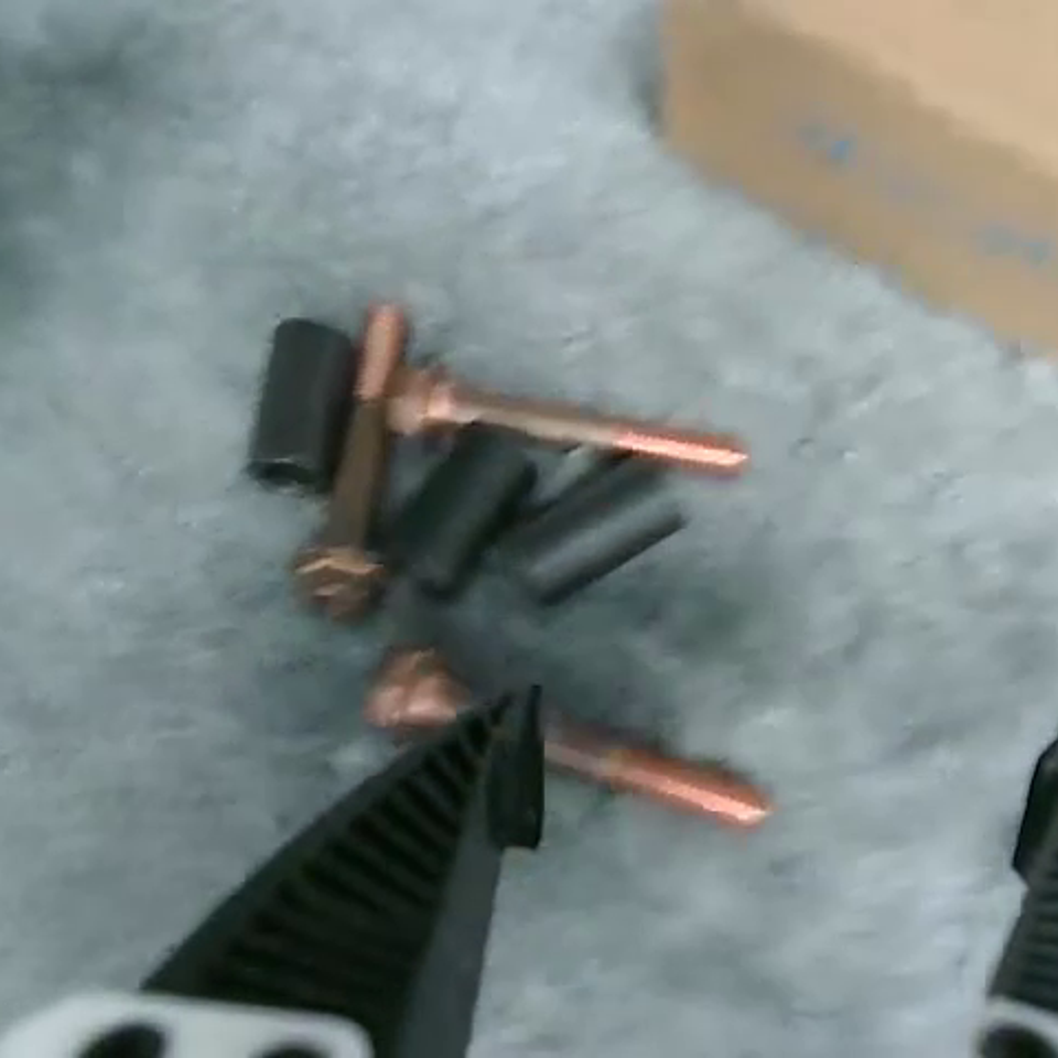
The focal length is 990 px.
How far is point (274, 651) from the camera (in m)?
0.19
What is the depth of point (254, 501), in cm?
20.7
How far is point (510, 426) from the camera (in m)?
0.21
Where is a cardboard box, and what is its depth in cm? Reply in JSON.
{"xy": [1050, 164], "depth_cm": 18.7}
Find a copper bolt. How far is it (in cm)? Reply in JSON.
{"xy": [428, 402], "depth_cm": 20.5}
